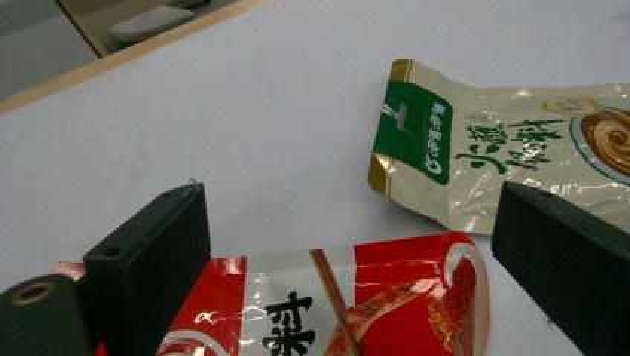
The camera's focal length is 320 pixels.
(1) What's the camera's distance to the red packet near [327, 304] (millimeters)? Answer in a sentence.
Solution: In this image, the depth of the red packet near [327, 304] is roughly 145 millimeters.
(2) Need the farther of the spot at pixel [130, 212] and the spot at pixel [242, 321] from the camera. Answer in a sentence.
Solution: Of the spot at pixel [130, 212] and the spot at pixel [242, 321], the one with the larger depth is the spot at pixel [130, 212].
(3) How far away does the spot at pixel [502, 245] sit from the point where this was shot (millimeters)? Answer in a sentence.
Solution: The estimated depth of the spot at pixel [502, 245] from the camera is 90 millimeters.
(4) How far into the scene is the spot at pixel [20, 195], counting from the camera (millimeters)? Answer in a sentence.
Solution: In camera coordinates, the spot at pixel [20, 195] has a depth of 245 millimeters.
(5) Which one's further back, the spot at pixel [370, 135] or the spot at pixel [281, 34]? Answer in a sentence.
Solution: Checking the spot at pixel [370, 135] against the spot at pixel [281, 34], the farther from the camera turns out to be the spot at pixel [281, 34].
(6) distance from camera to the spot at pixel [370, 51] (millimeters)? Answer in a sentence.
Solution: From the lens, the spot at pixel [370, 51] is about 292 millimeters away.
